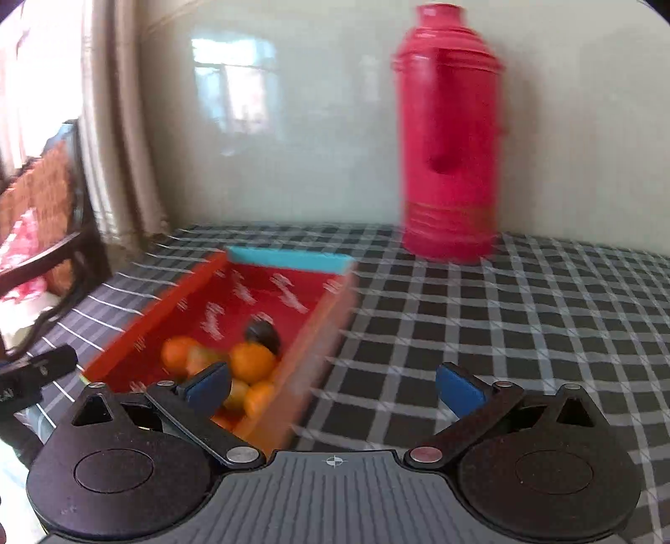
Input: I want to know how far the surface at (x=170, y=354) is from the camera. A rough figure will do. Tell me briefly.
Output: Relative to the camera, the surface at (x=170, y=354) sits at a depth of 23 centimetres.
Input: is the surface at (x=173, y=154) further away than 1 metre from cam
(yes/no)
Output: no
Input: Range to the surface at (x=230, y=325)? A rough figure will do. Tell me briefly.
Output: The camera is separated from the surface at (x=230, y=325) by 32 centimetres.
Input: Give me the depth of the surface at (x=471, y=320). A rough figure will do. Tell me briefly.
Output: Along the camera's viewing axis, the surface at (x=471, y=320) is 30 centimetres out.
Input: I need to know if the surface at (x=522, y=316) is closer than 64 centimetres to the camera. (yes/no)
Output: yes
